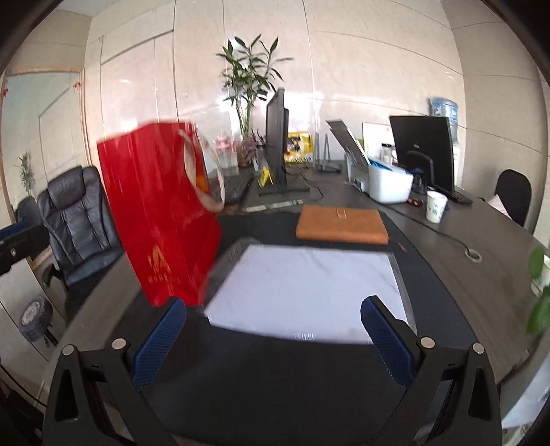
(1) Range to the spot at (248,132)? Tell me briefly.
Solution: I'd say 127.2 cm.
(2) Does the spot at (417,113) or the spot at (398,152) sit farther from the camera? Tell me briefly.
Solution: The farther one is the spot at (417,113).
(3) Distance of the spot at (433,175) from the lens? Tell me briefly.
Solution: It's about 69.2 cm away.
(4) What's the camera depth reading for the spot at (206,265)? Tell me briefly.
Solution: Its depth is about 39.8 cm.
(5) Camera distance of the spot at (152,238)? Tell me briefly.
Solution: Close to 26.5 cm.
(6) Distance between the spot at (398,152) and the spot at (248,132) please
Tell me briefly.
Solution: It comes to 94.2 cm.
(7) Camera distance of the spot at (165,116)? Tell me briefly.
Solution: Approximately 126.8 cm.
